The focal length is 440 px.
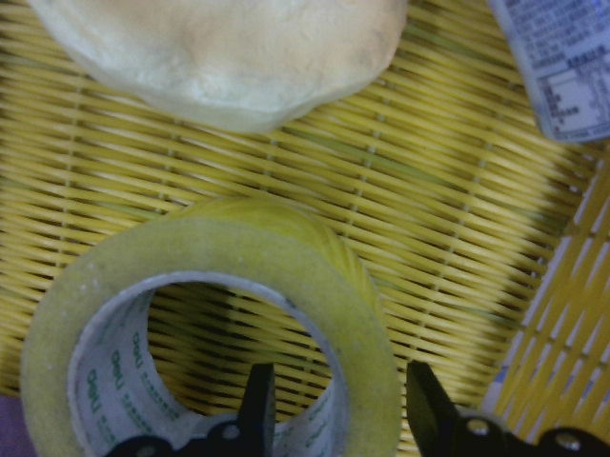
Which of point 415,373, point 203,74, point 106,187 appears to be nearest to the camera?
point 203,74

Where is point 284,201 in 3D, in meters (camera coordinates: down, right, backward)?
(-0.010, -0.008, -0.161)

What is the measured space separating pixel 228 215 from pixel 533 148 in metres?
0.109

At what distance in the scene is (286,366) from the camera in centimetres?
18.3

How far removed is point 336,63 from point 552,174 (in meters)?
0.092

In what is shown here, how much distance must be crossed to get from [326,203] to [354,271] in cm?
4.1

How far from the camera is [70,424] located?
12.9 centimetres

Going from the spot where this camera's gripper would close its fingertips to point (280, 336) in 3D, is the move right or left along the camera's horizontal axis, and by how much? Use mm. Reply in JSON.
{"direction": "left", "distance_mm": 23}

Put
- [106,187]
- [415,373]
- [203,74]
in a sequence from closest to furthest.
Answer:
[203,74] → [415,373] → [106,187]

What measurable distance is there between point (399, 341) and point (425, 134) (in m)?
0.082

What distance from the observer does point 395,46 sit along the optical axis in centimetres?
12.6

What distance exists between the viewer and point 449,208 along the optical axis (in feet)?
0.532

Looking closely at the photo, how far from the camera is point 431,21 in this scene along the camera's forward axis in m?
0.142

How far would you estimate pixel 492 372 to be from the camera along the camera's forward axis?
7.17 inches

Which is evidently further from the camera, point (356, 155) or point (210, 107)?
point (356, 155)

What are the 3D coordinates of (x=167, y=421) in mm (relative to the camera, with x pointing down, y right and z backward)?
(72, -52, -165)

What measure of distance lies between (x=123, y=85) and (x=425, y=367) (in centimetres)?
12.2

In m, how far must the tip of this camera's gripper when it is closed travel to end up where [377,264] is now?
0.048

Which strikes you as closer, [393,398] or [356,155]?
[393,398]

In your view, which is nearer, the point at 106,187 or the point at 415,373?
the point at 415,373

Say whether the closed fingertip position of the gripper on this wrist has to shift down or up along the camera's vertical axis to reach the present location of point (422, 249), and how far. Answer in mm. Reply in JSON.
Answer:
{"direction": "up", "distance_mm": 50}

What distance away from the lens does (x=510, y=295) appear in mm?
173

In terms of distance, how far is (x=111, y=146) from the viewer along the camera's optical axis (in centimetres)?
15.7

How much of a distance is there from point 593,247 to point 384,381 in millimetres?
95

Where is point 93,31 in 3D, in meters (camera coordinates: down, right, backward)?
(-0.047, -0.050, -0.104)

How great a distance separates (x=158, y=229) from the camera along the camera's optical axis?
11.7cm

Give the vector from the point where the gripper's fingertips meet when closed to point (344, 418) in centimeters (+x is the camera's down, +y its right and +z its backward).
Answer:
(-0.6, -0.2, 3.9)
